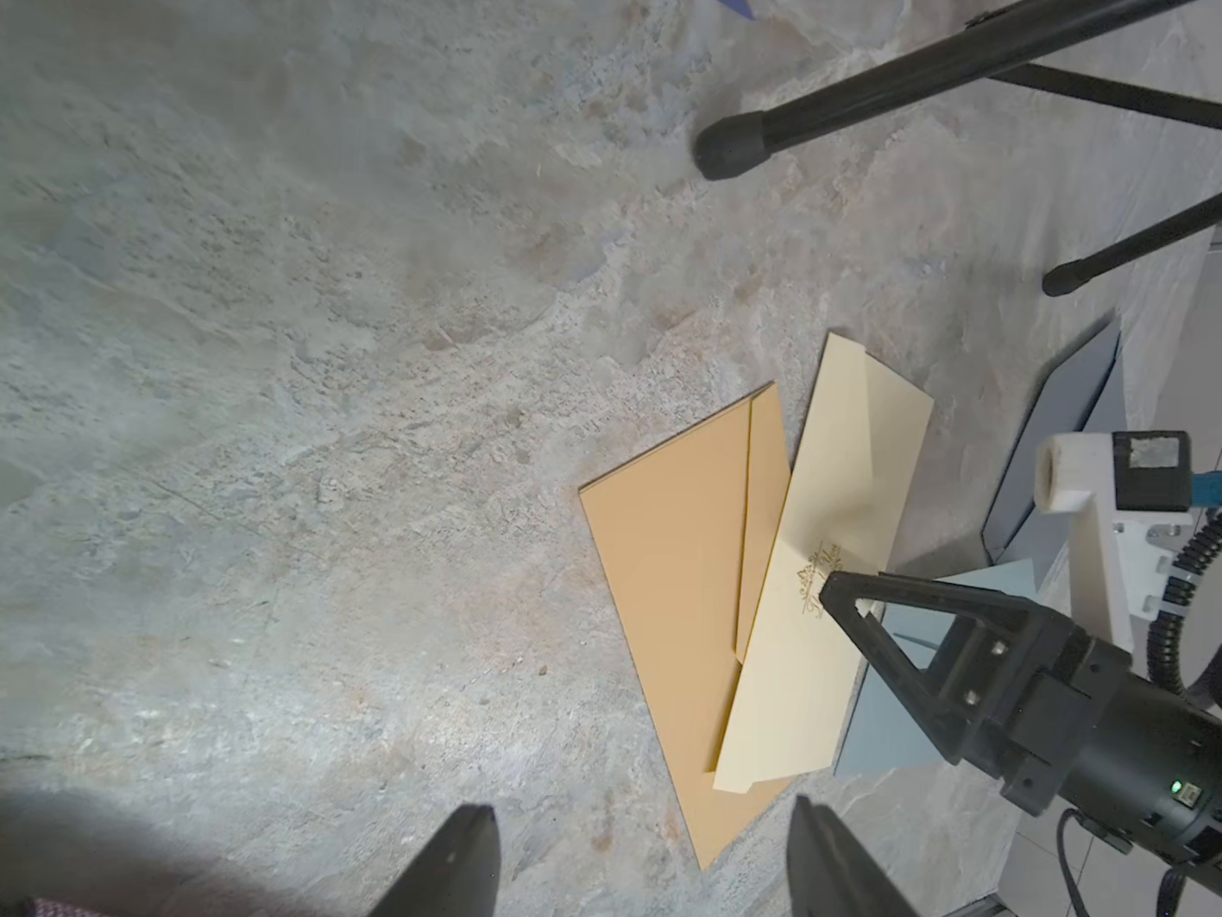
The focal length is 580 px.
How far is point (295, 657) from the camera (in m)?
0.176
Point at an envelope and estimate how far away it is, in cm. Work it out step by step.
Location: (868, 411)
Opposite edges: (770, 780), (881, 365)
Span in pixels = sqrt((881 - 770)^2 + (780 - 365)^2) = 430 px
Actual span: about 22.5 cm
Distance from the camera = focal length * actual span / span in pixels = 580 * 22.5 / 430 = 30.3 cm
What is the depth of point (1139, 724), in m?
0.228
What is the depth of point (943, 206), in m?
0.313
